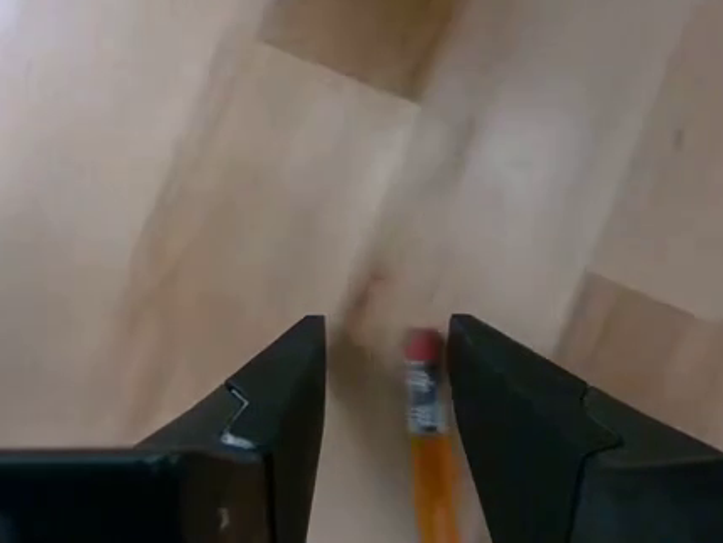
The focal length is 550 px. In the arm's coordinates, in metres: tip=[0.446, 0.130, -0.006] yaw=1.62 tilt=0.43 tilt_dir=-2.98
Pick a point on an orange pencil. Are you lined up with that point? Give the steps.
Orange pencil: at (428, 420)
Where the gripper would land: (397, 344)
Offset right in the image: about 0.005 m
Offset up in the image: about -0.015 m
Image right, in the arm's axes = (cos(yaw), sin(yaw)) = (cos(1.62), sin(1.62)) = (-0.049, 0.999)
Image up, in the arm's axes = (-sin(yaw), cos(yaw)) = (-0.999, -0.049)
Move = offset right * image right + offset up * image up = 0.005 * (-0.049, 0.999) + (-0.015) * (-0.999, -0.049) = (0.015, 0.006) m
Goal = tip + move = (0.446, 0.130) + (0.015, 0.006) = (0.461, 0.136) m
Distance to move = sqrt(0.015^2 + 0.006^2) = 0.016 m
Lined up (within 0.02 m)? 0.016 < 0.02, so yes
